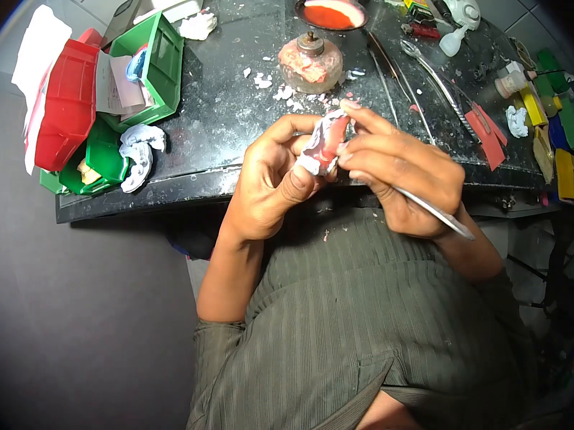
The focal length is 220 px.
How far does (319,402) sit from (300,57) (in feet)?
1.127

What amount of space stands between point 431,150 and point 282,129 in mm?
128

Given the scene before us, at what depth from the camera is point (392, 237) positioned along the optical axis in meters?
0.257

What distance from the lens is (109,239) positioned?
0.522 m

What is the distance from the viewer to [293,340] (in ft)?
0.662

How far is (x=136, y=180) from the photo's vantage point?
252 millimetres

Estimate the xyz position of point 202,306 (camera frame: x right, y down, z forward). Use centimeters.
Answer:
(-13.6, 14.6, 31.5)

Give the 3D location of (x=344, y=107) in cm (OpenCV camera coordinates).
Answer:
(4.7, -8.8, 16.0)

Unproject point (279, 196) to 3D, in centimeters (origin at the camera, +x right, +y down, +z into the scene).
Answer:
(-0.6, -1.5, 16.8)

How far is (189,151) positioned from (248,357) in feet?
0.863

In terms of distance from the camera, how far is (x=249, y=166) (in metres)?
0.187

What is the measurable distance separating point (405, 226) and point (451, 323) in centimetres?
11.7

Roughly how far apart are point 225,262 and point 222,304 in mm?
91

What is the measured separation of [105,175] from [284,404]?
1.152 feet

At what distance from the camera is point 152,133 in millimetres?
246

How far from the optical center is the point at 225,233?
228 mm

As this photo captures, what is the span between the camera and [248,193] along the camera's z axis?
7.45 inches

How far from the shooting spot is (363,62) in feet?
0.796
